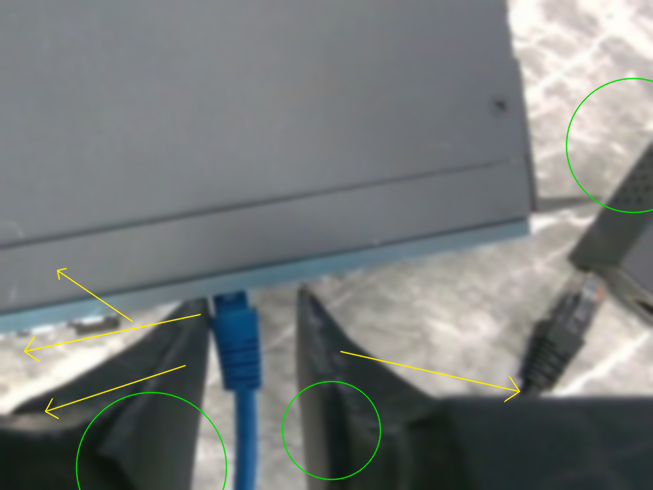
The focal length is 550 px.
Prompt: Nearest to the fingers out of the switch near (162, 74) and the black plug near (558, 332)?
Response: the switch

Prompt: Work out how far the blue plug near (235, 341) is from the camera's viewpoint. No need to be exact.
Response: 15 centimetres

